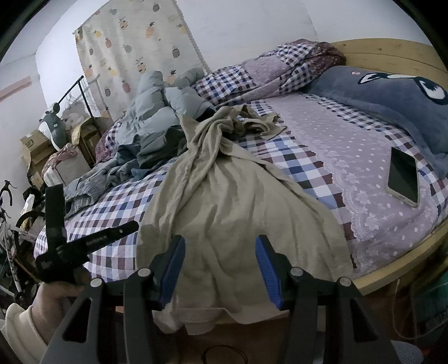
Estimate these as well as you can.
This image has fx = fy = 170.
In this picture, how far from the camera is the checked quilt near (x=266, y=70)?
It's roughly 77.6 cm from the lens.
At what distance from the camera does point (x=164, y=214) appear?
About 28.2 cm from the camera.
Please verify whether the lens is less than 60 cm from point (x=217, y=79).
nope
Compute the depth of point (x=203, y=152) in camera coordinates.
Around 38.4 cm.
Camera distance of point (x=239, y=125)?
Somewhere near 51.1 cm.
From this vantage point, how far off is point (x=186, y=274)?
It's roughly 22.8 cm from the lens.
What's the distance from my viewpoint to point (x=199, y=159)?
I'd say 37.2 cm.
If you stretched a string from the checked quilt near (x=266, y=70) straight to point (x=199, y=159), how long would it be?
Roughly 81.2 cm in a straight line.
